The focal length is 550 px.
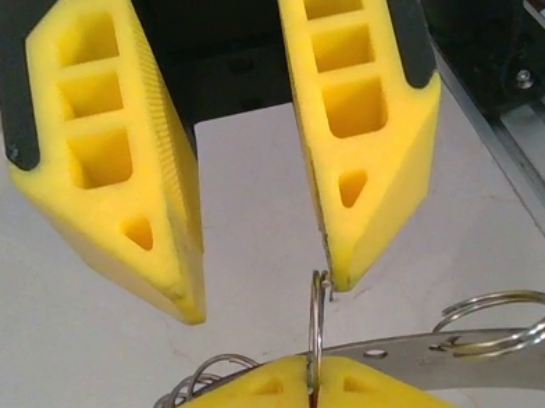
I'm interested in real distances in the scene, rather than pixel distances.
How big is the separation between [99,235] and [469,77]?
1.168ft

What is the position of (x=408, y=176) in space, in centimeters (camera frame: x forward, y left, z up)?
(9.3, -2.4, 0.5)

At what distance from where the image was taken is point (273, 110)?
0.494m

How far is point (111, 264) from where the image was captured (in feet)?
0.313

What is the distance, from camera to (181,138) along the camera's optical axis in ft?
0.429

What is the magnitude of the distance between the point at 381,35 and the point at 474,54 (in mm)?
331

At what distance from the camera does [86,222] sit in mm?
93

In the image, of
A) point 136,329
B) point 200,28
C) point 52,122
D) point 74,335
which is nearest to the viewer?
point 52,122

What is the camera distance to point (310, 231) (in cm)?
40.4

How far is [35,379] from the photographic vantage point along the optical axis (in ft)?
1.520

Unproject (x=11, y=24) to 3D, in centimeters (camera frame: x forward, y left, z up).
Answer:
(10.5, 4.9, 3.4)

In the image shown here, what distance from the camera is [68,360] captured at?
45.6 cm

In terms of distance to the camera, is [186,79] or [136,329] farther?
[136,329]

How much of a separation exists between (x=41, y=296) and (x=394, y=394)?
49.8cm

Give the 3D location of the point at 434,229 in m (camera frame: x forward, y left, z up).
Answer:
(0.355, -0.107, -0.017)

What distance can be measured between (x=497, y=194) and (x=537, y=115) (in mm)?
67

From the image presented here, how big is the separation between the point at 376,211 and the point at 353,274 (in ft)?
0.037

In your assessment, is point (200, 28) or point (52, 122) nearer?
point (52, 122)

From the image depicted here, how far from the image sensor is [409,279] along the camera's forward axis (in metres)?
0.346

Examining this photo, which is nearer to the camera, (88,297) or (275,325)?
(275,325)

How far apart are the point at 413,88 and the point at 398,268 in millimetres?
275

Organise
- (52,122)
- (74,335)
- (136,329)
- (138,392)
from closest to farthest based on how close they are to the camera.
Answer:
1. (52,122)
2. (138,392)
3. (136,329)
4. (74,335)

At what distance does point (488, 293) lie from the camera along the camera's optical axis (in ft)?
1.037
